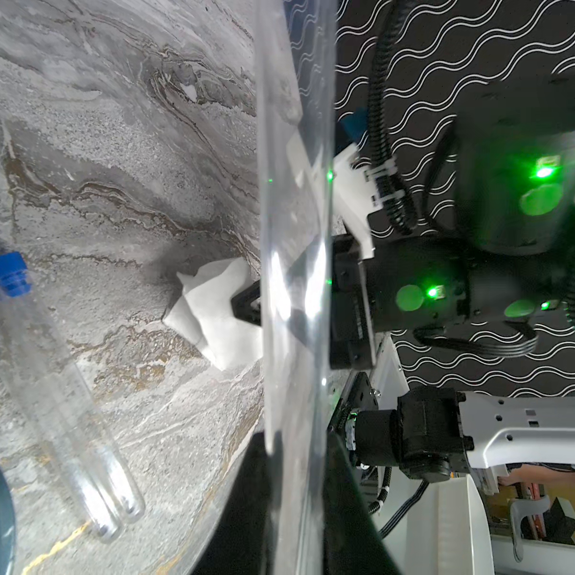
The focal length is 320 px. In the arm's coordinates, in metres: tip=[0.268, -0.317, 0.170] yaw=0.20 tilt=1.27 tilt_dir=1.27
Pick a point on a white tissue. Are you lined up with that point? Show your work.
White tissue: at (224, 338)
Spot straight below the gripper: (49, 462)
Gap right in the image ≈ 0.092 m
Gap up in the image ≈ 0.086 m
Image right, in the arm's axes = (cos(yaw), sin(yaw)) = (cos(0.20), sin(0.20)) = (0.980, 0.199)
Image up, in the arm's axes = (-sin(yaw), cos(yaw)) = (-0.199, 0.980)
Move = gap right × image right + gap up × image up = 0.092 × (0.980, 0.199) + 0.086 × (-0.199, 0.980) = (0.073, 0.103) m
Target = tip + move = (0.268, -0.317) + (0.073, 0.103) = (0.341, -0.214) m
Length of the move = √(0.073² + 0.103²) = 0.126 m
Lined up (within 0.02 m)? 0.126 ≥ 0.02, so no
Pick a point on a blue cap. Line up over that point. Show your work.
Blue cap: at (7, 266)
Spot straight below the gripper: (49, 462)
Gap right in the image ≈ -0.054 m
Gap up in the image ≈ 0.080 m
Image right, in the arm's axes = (cos(yaw), sin(yaw)) = (cos(0.20), sin(0.20)) = (0.980, 0.199)
Image up, in the arm's axes = (-sin(yaw), cos(yaw)) = (-0.199, 0.980)
Move = gap right × image right + gap up × image up = -0.054 × (0.980, 0.199) + 0.080 × (-0.199, 0.980) = (-0.069, 0.068) m
Target = tip + move = (0.268, -0.317) + (-0.069, 0.068) = (0.199, -0.249) m
Length of the move = √((-0.069)² + 0.068²) = 0.097 m
Lined up before the move (within 0.02 m)? 0.097 ≥ 0.02, so no
